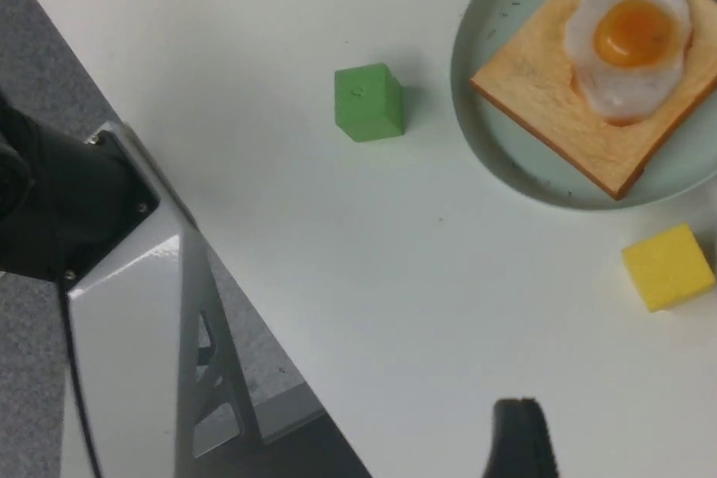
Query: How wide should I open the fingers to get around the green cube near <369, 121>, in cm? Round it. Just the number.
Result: 4
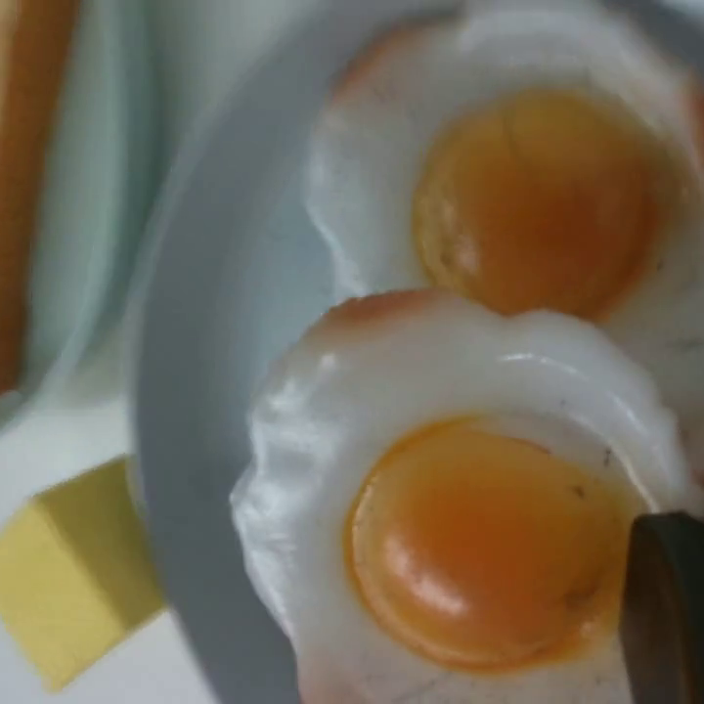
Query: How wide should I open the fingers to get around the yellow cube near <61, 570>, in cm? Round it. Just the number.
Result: 4
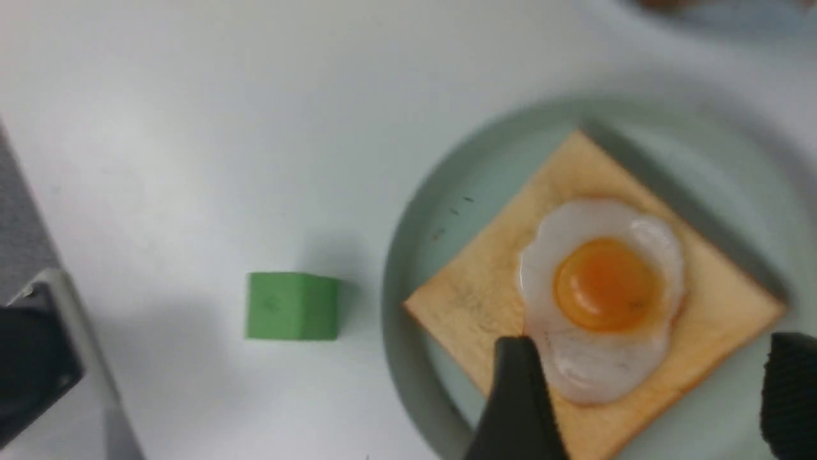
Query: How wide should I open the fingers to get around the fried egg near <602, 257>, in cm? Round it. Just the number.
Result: 6
